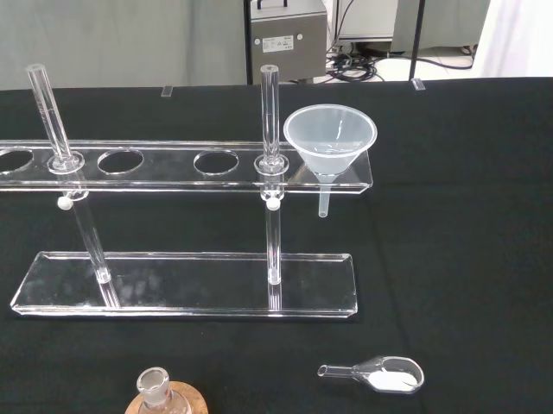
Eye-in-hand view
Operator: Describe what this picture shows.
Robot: A clear rack holding a plastic funnel stands on a black-covered table, with a small glass scoop-like vessel and a stoppered glass item in front of it.
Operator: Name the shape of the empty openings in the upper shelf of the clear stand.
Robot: Round
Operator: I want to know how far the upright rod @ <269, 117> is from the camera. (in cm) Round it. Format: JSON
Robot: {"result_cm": 50}
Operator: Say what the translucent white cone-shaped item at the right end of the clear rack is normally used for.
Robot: Pouring liquids into narrow openings
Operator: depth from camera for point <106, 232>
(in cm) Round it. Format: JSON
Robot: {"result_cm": 73}
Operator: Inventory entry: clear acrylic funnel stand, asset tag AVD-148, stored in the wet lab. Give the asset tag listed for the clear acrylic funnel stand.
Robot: AVD-148
